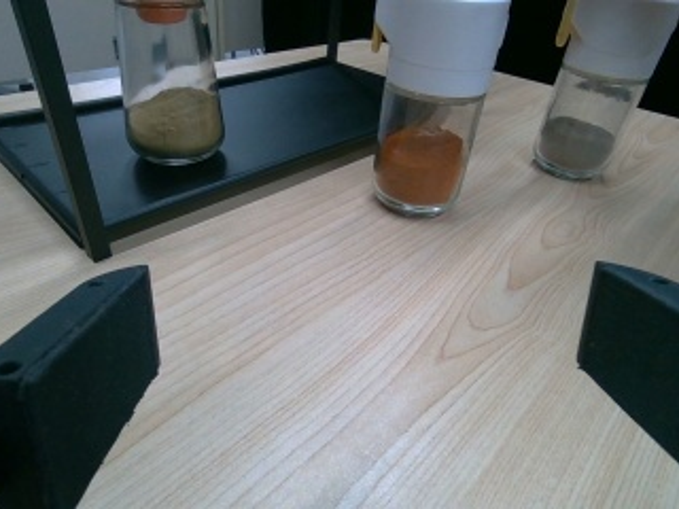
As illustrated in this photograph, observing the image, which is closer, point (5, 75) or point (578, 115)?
point (578, 115)

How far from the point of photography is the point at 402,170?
12.02 inches

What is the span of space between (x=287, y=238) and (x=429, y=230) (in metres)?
0.098

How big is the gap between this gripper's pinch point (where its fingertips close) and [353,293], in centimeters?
14.6

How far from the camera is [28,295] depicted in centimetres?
23.0

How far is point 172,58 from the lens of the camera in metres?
0.289

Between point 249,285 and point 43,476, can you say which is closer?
point 43,476

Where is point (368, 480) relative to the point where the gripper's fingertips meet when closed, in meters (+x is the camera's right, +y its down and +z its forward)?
(0.006, 0.077, 0.058)

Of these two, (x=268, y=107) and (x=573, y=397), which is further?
(x=268, y=107)

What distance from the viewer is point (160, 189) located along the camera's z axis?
1.005 feet

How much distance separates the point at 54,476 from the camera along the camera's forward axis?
60 millimetres

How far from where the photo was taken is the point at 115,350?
0.074 m

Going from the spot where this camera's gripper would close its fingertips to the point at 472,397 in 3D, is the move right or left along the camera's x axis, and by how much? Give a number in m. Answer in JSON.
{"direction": "right", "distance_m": 0.055}

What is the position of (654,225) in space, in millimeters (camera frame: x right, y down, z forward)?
(234, -21, 351)

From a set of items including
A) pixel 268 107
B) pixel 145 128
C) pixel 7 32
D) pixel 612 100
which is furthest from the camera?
pixel 7 32

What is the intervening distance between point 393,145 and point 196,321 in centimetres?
16.6

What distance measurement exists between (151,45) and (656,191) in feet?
1.337

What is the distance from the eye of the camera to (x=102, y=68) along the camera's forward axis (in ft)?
5.195

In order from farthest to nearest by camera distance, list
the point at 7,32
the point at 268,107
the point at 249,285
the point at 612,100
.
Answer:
1. the point at 7,32
2. the point at 268,107
3. the point at 612,100
4. the point at 249,285

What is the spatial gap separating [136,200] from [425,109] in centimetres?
19.1

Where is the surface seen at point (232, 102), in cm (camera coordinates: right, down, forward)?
(-10.6, -14.9, 44.9)

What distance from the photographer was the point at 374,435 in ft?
0.617

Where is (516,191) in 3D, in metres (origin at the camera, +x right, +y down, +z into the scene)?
(0.141, -0.050, 0.374)

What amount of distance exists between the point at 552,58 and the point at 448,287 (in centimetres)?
72.2

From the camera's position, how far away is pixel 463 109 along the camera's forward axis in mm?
282

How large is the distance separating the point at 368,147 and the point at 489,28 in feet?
0.572

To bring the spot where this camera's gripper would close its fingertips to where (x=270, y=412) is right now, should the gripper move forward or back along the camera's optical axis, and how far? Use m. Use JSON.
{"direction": "forward", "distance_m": 0.077}
